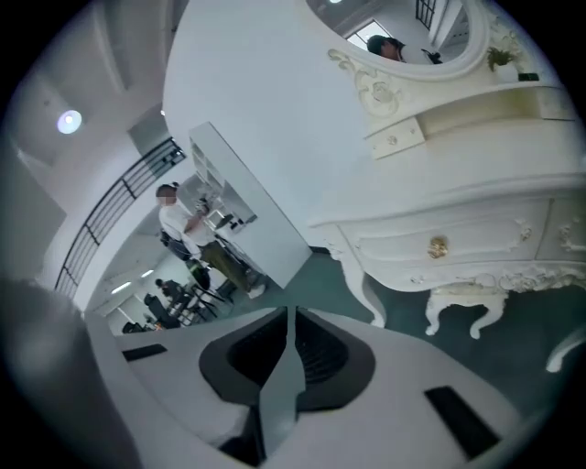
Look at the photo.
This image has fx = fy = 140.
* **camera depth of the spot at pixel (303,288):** 132 cm
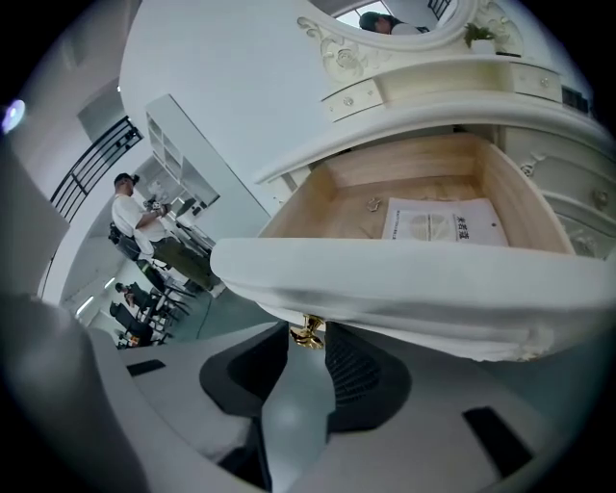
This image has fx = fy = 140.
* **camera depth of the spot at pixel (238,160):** 103 cm
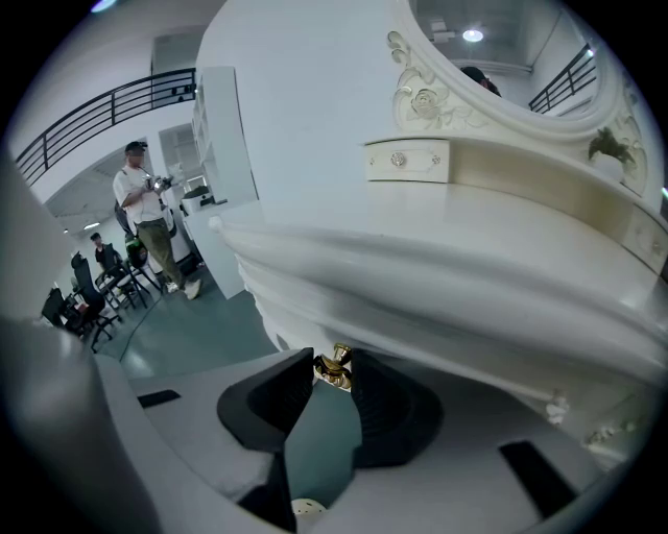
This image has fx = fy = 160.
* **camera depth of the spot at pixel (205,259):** 101 cm
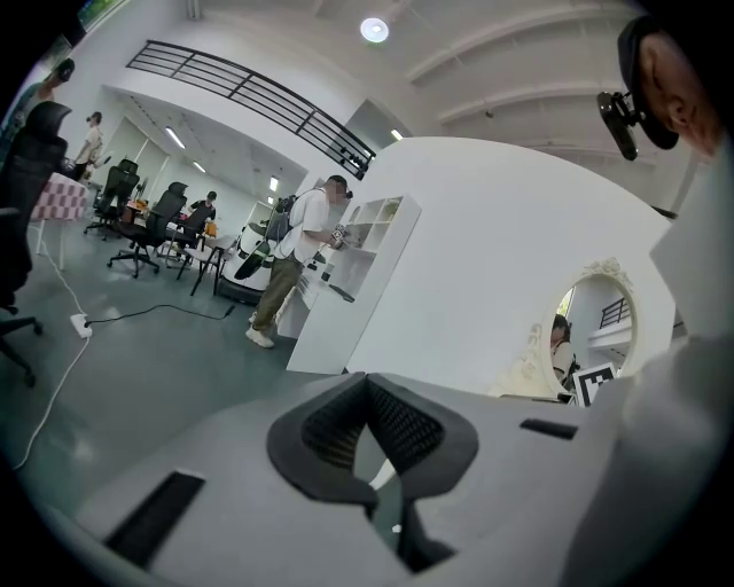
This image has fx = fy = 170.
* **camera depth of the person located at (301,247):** 130 cm
